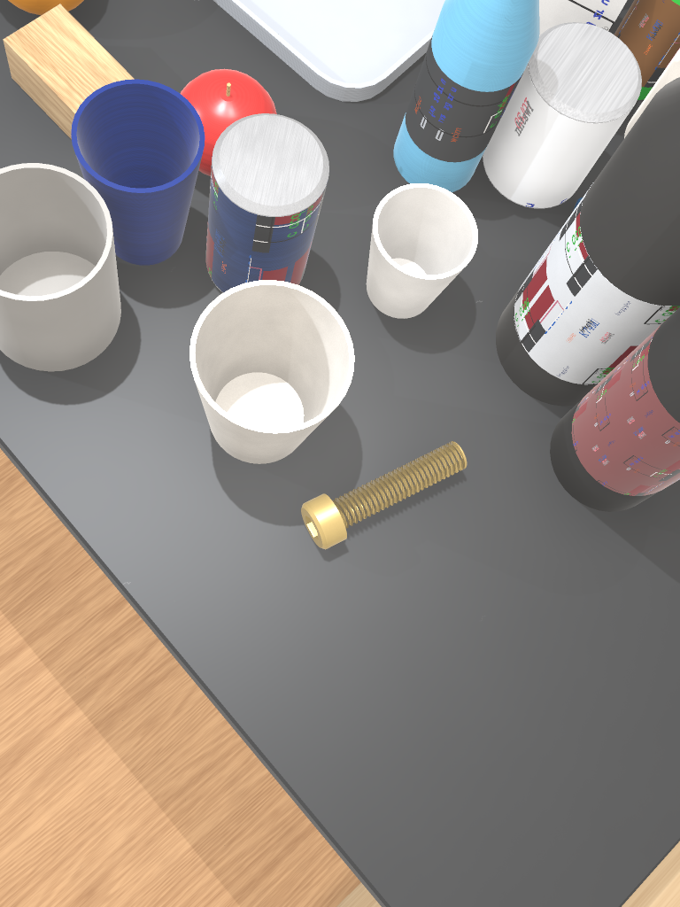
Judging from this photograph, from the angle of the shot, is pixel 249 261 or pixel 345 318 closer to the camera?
pixel 249 261

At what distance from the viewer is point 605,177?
529 mm

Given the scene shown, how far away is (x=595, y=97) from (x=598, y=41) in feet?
0.14

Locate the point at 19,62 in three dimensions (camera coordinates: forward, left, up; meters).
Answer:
(0.676, 0.208, 0.254)

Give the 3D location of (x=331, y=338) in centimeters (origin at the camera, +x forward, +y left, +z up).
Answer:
(59.4, 0.5, 6.5)

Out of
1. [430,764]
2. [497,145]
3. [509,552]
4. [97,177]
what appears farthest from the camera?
[497,145]

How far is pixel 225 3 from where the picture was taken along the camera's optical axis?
745 mm

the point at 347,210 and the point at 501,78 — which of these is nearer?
the point at 501,78

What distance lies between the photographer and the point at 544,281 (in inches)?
24.06

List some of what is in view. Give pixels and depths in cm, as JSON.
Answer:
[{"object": "cup", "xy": [269, 367], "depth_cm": 66.1}, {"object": "block", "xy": [59, 64], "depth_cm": 67.1}]

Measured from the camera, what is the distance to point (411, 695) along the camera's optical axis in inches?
24.59

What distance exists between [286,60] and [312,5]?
0.175 ft

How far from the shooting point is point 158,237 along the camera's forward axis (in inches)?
25.34

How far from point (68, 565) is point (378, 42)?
100.3cm

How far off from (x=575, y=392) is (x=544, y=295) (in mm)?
86

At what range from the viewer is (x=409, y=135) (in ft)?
2.29

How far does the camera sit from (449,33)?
1.971 feet

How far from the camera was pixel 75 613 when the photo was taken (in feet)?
4.99
